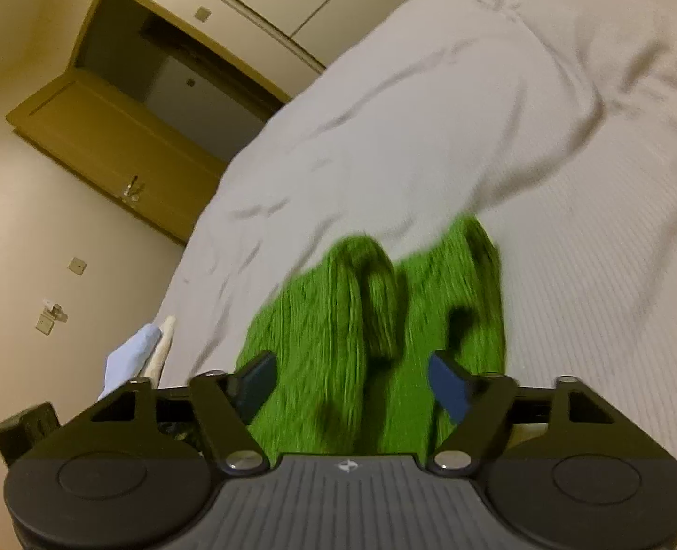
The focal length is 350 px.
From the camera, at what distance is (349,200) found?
0.372 meters

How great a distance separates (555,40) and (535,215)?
199mm

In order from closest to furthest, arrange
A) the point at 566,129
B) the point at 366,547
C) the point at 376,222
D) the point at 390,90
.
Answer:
the point at 366,547
the point at 566,129
the point at 376,222
the point at 390,90

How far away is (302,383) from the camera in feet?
0.596

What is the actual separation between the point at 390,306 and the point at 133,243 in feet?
6.584

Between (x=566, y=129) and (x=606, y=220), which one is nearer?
(x=606, y=220)

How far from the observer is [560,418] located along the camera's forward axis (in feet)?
0.200

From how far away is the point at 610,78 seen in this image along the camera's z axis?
16.4 centimetres

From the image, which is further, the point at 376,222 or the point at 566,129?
the point at 376,222

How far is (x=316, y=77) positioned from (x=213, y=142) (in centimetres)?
199.3

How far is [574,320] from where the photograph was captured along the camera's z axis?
132 millimetres

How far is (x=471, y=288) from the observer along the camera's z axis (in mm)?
168

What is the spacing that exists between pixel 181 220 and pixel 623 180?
211.9 cm

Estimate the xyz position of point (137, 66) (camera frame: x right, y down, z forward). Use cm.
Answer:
(-201.6, -207.5, 257.0)

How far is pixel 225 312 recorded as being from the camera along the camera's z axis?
49.9 cm

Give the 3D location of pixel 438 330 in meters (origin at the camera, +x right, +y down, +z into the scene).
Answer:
(0.050, 0.028, 0.169)

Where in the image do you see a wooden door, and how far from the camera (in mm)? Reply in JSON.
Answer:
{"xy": [117, 114], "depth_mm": 1867}

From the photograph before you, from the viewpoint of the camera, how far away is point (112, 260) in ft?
5.406
